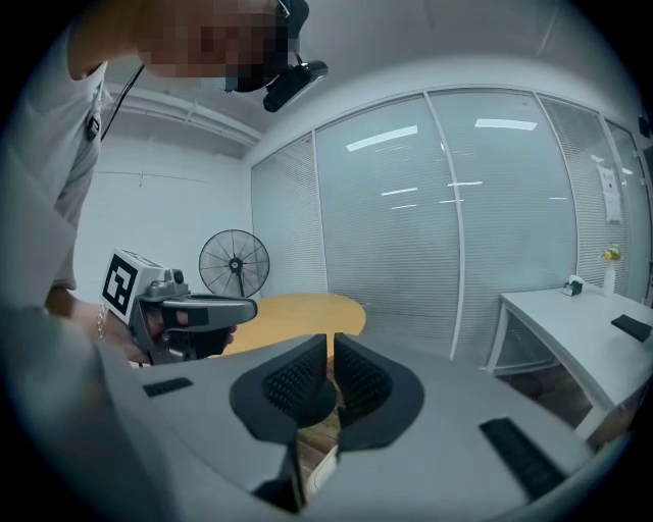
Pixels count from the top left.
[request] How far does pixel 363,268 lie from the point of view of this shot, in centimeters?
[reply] 123.5 cm
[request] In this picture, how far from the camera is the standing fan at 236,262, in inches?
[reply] 61.1 in
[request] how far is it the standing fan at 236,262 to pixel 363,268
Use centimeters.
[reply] 134.2 cm
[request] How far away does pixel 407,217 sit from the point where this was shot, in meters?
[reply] 1.024 m
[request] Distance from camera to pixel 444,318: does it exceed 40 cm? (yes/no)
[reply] Yes
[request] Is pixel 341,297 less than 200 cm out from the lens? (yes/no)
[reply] Yes
